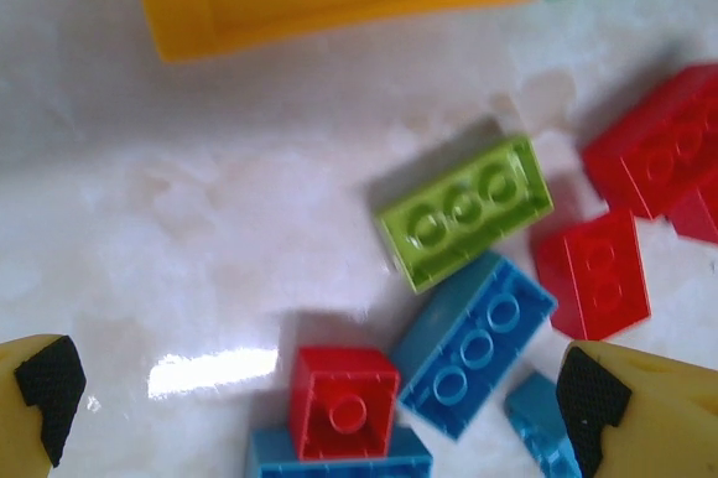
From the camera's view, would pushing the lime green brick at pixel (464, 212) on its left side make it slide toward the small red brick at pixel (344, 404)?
no
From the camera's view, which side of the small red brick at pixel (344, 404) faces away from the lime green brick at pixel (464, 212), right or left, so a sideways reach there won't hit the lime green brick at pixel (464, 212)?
left
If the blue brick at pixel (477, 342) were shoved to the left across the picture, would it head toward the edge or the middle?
the middle
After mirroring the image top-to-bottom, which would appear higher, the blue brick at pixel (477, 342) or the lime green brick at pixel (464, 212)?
the blue brick
